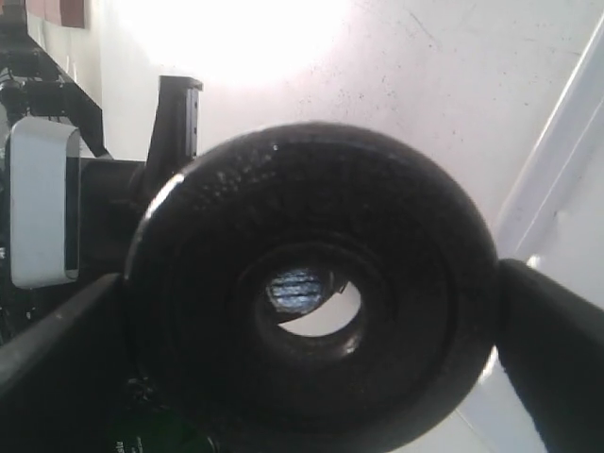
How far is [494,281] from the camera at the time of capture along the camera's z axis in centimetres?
10.3

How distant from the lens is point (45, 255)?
20.4cm

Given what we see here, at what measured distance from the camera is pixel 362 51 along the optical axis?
31.9 cm

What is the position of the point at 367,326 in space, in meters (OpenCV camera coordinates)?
(0.015, 0.027, 0.106)

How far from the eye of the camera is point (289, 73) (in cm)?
39.2

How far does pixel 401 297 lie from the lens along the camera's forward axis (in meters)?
0.102

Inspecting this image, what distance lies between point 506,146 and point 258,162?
187 mm

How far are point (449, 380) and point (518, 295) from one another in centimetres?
2.5

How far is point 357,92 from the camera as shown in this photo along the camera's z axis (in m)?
0.327

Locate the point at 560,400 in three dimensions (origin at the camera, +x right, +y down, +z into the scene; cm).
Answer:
(4.8, 3.6, 8.7)

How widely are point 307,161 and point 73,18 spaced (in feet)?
3.805

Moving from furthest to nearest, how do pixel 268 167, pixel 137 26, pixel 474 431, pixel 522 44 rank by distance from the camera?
pixel 137 26
pixel 474 431
pixel 522 44
pixel 268 167

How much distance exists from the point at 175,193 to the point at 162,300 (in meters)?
0.024

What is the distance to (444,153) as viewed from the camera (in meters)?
0.275

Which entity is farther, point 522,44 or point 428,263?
point 522,44

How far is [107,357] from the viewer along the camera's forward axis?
9.6 cm

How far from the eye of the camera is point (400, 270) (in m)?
0.101

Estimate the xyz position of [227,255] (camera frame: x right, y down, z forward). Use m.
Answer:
(-0.016, 0.011, 0.099)

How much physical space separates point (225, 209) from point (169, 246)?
1.5cm

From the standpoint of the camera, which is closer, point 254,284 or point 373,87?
point 254,284

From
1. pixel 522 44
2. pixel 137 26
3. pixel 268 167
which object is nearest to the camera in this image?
pixel 268 167

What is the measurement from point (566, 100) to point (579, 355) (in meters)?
0.170

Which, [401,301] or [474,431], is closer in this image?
[401,301]
